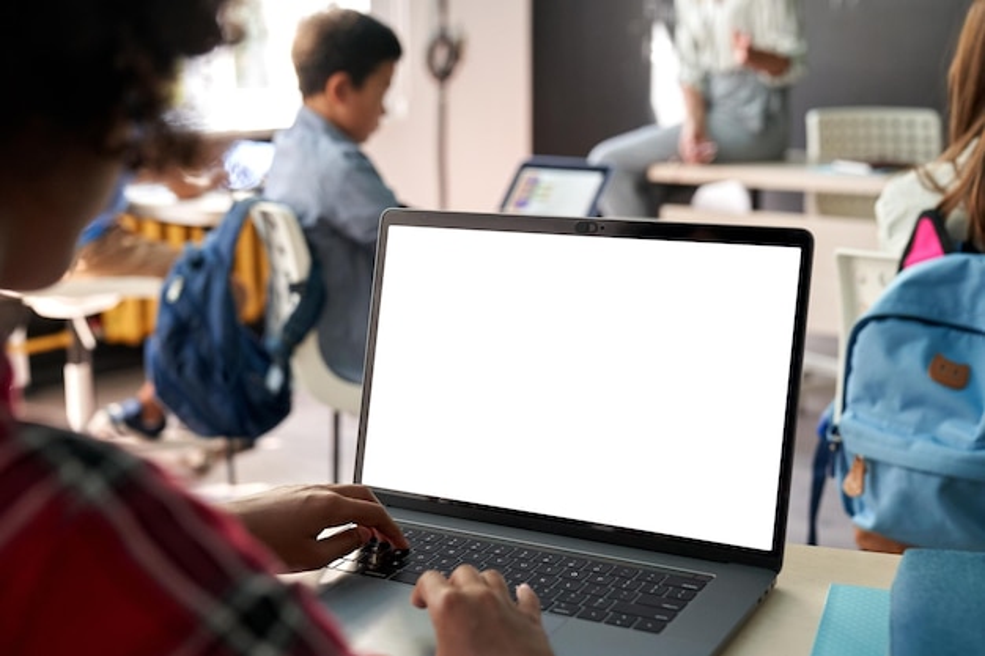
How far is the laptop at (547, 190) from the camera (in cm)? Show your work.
Edge pixels: (510, 183), (604, 188)
Physical size ≈ 20.5 cm
Size in the image = sqrt((604 - 510)^2 + (188 - 183)^2) = 94 px
Focal length ≈ 1270 px
Distance from the camera = focal length * physical size / size in the image = 1270 * 20.5 / 94 = 277.0 cm
